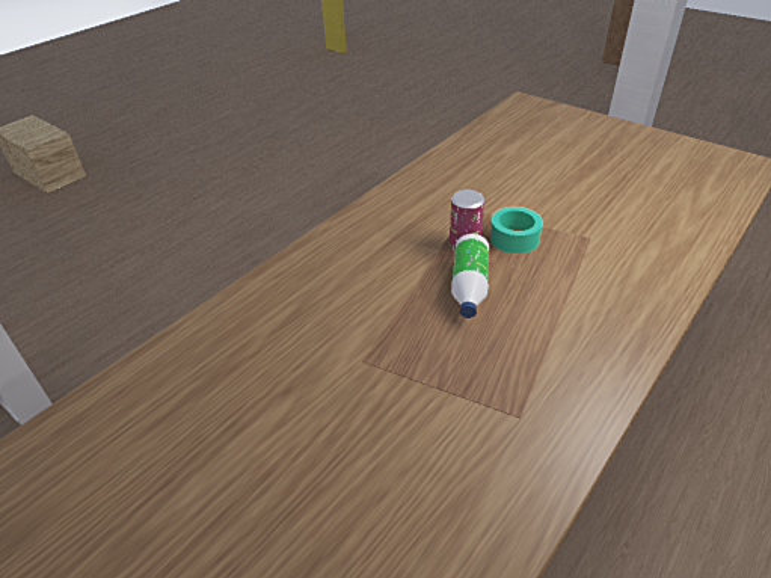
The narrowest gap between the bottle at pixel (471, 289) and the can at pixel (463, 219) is 0.6 in.
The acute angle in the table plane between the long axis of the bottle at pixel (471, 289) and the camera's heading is 10°.
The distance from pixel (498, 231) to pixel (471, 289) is 8.2 in.
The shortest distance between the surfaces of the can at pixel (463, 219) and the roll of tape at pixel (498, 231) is 1.0 in.
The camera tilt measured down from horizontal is 41°.
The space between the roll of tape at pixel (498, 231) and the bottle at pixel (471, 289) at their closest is 1.9 in.
